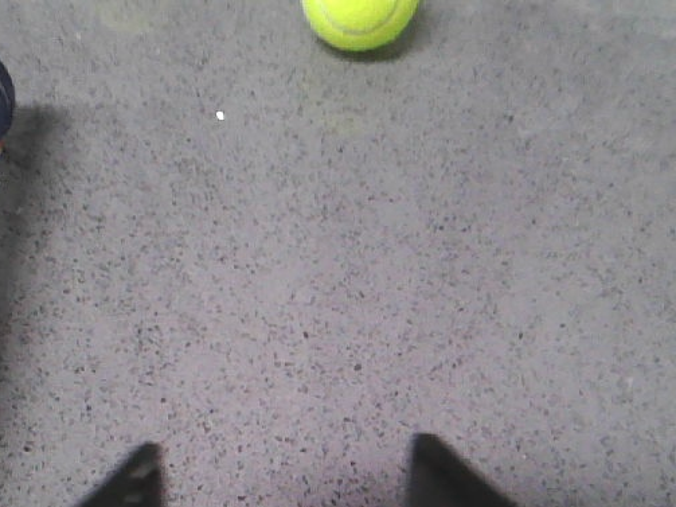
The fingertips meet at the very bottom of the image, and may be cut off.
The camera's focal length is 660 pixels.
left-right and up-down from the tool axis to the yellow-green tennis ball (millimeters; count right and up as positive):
31, 86
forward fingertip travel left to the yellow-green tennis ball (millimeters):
286
